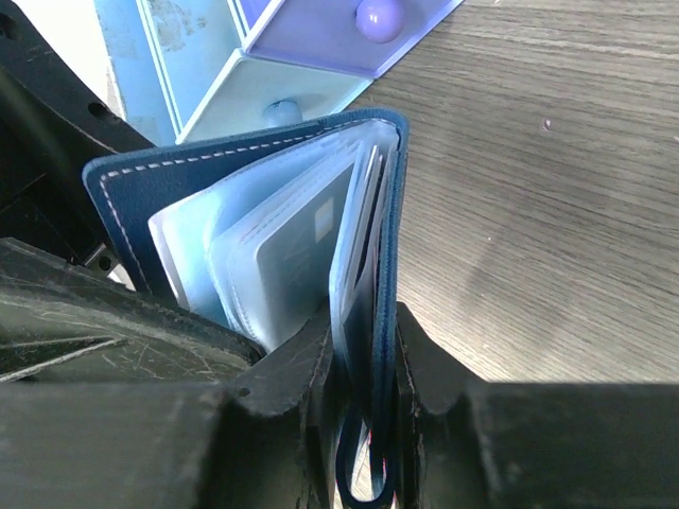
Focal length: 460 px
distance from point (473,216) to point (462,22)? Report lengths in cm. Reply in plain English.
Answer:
roughly 8.3 centimetres
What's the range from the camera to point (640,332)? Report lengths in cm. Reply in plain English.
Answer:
Maybe 15.5 centimetres.
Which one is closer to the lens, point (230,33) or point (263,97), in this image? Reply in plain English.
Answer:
Point (263,97) sits closer.
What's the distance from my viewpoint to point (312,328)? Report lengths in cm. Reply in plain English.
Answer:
Looks like 11.3 centimetres.
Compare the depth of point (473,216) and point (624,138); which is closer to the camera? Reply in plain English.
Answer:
Point (624,138) is nearer the lens.
